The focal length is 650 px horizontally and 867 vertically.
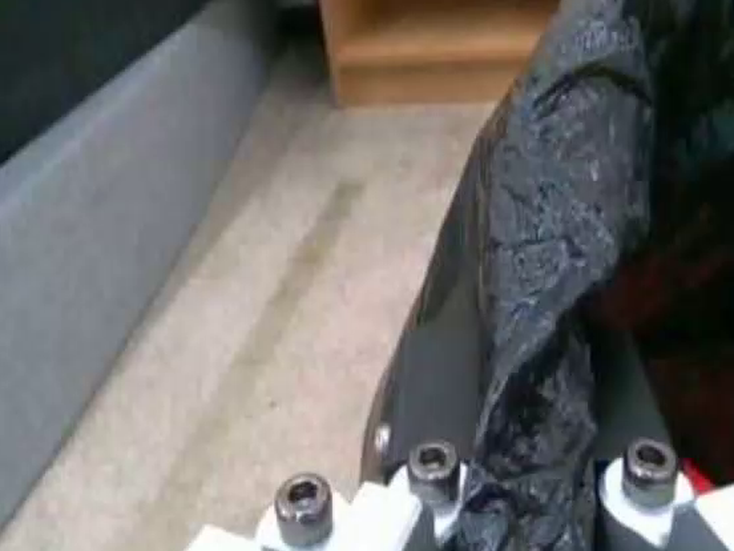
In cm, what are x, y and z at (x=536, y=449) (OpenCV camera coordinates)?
(2.6, 2.0, 9.7)

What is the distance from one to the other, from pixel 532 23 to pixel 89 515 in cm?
81.4

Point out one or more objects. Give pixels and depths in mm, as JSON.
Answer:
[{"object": "bag", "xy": [551, 379], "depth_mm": 102}]

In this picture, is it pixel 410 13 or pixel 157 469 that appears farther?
pixel 410 13

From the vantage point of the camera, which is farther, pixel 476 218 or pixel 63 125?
pixel 63 125

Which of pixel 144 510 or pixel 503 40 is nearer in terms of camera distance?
pixel 144 510

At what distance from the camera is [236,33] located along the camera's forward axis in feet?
3.549

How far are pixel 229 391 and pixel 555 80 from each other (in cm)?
57.7

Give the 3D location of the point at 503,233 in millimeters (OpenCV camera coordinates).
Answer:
(24, -6, 113)

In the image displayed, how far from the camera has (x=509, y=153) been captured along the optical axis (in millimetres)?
119

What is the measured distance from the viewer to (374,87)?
1086 millimetres

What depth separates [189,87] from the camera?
0.898m

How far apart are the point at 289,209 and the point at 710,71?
772 mm

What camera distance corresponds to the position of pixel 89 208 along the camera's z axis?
0.691 m

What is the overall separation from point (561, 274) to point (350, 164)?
0.867m

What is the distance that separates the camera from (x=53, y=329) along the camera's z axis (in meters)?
0.642

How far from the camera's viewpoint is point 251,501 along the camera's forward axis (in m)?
0.559

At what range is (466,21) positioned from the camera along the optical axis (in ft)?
3.618
